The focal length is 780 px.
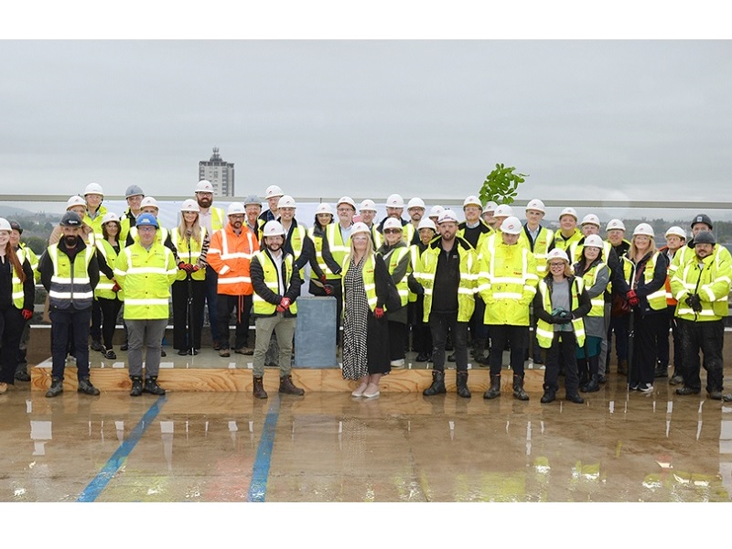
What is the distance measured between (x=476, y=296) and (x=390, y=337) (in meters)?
1.16

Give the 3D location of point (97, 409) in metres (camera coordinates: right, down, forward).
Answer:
(-2.90, 1.46, 8.43)

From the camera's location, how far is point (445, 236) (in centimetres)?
921

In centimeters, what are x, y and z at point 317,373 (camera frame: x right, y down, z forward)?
(-59, 122, 963)

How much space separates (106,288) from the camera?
980 cm

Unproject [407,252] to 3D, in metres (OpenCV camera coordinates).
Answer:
(0.50, -0.27, 9.35)

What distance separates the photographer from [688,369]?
9.74 meters

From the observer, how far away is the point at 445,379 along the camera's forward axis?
9612 millimetres

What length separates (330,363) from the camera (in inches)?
381

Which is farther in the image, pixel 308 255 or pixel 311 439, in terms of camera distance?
pixel 308 255

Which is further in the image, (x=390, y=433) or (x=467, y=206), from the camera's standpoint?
(x=467, y=206)

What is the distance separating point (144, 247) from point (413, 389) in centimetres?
363

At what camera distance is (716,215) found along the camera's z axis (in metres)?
12.7

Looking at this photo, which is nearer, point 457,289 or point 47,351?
point 457,289

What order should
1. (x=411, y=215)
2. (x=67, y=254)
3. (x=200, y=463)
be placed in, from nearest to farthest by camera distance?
1. (x=200, y=463)
2. (x=67, y=254)
3. (x=411, y=215)

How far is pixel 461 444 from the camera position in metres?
7.22

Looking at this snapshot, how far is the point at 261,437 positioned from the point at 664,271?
5.45 metres

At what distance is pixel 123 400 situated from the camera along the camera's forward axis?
8.87 metres

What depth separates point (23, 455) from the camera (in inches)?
264

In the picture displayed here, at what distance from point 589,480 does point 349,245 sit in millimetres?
4916

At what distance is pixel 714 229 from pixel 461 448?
7242 mm

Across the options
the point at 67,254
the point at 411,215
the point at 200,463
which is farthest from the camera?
the point at 411,215

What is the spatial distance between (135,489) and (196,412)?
101 inches
